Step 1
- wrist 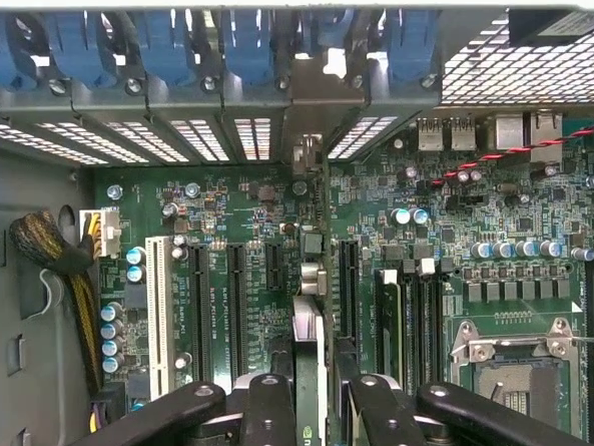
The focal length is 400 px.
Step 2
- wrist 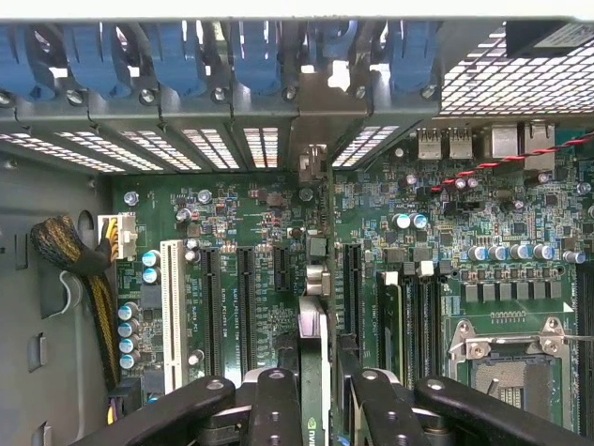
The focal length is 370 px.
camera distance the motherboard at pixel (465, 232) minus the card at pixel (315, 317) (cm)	7.4
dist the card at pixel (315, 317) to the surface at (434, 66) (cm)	9.7
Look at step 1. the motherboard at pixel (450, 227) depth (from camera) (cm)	22.3
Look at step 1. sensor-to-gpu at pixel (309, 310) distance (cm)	15.0
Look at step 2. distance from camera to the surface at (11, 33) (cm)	8.7
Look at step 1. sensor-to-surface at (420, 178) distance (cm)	22.2
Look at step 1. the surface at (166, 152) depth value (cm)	17.2
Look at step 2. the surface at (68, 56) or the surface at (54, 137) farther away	surface at (54, 137)
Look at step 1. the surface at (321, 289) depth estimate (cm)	14.6
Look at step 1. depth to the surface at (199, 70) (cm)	10.6
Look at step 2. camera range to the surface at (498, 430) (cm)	8.1
